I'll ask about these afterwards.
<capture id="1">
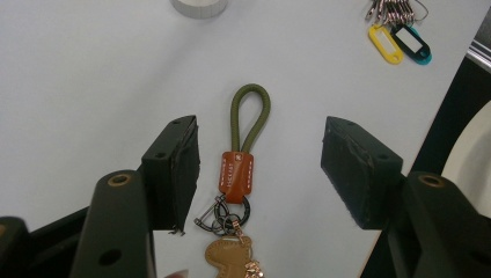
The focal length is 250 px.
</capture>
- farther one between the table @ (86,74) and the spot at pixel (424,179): The table @ (86,74)
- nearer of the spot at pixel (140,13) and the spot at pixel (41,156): The spot at pixel (41,156)
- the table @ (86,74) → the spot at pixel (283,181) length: 192 mm
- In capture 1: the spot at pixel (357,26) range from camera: 267 mm
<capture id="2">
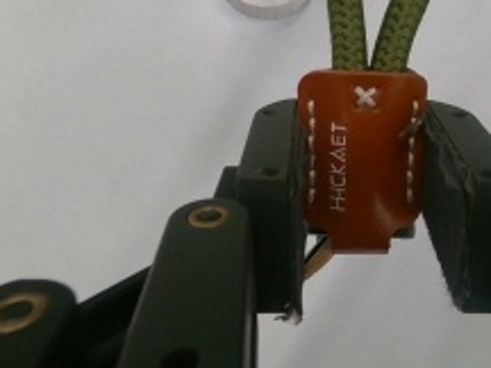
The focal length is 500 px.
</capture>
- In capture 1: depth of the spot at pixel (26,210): 181 mm
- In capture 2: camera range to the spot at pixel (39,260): 284 mm
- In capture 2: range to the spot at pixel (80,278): 281 mm
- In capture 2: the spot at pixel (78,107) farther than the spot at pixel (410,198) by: 194 mm
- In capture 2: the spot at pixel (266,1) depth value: 277 mm
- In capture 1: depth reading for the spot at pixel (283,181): 211 mm
